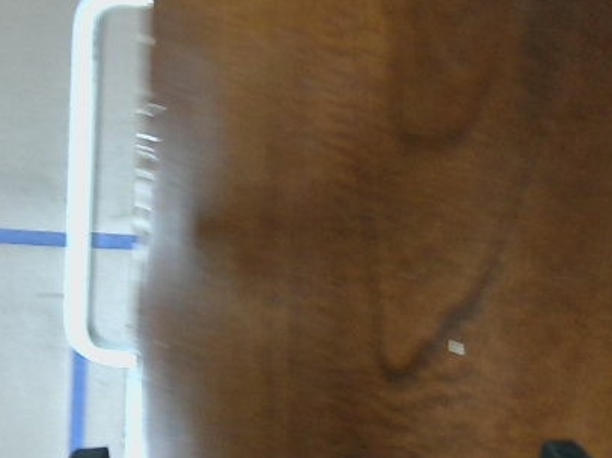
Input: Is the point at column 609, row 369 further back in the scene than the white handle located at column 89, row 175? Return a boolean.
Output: false
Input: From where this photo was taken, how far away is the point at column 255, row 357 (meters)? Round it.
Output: 0.27
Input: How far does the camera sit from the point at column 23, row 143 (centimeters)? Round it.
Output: 44
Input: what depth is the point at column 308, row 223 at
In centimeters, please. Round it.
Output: 26
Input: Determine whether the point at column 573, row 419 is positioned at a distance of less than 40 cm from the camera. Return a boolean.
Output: true
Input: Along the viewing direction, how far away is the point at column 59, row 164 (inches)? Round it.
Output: 18
